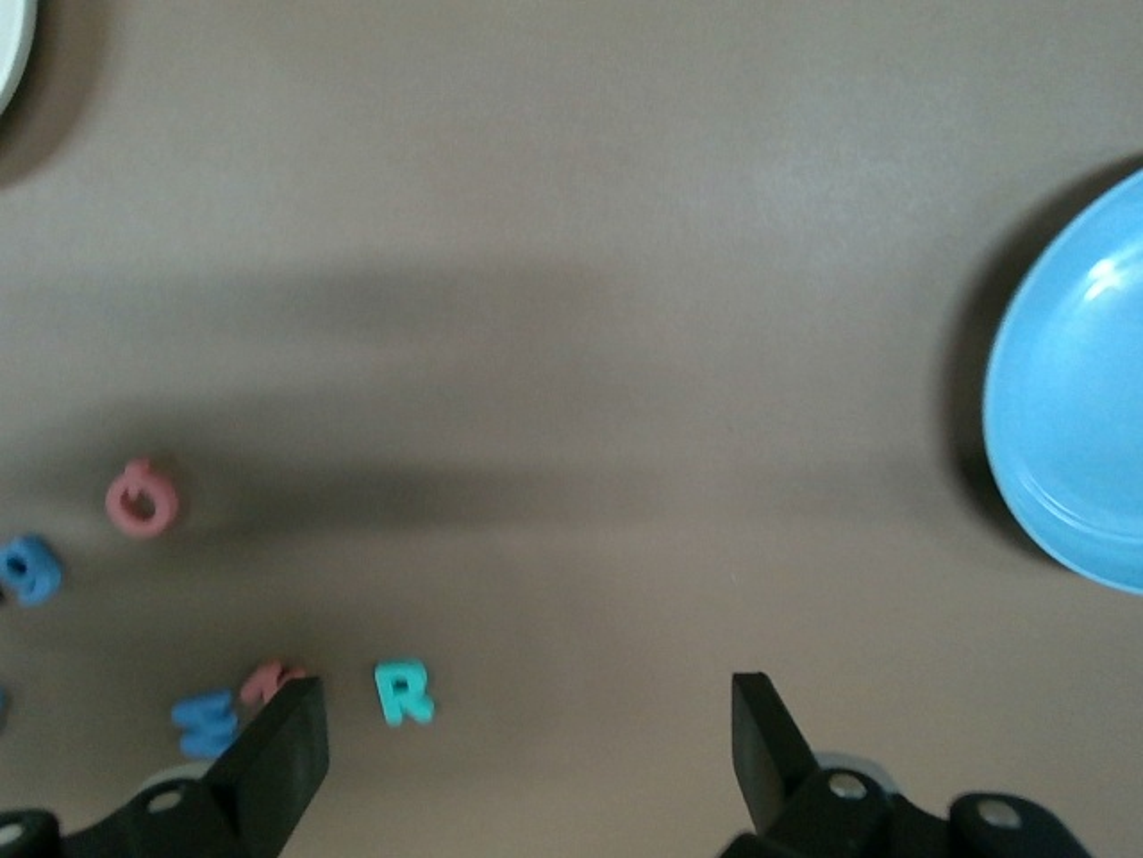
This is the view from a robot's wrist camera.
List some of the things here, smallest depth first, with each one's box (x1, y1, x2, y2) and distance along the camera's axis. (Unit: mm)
1. blue plate: [984, 172, 1143, 593], 312 mm
2. blue plastic letter: [0, 534, 63, 606], 356 mm
3. blue plastic letter: [375, 660, 434, 728], 367 mm
4. blue plastic letter: [171, 690, 238, 758], 374 mm

